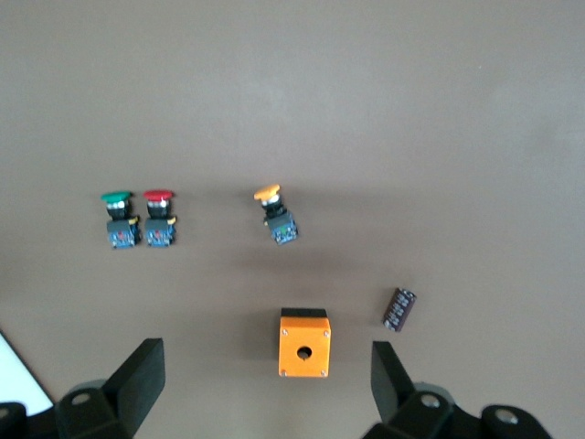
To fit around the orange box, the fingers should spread 2.8 inches.
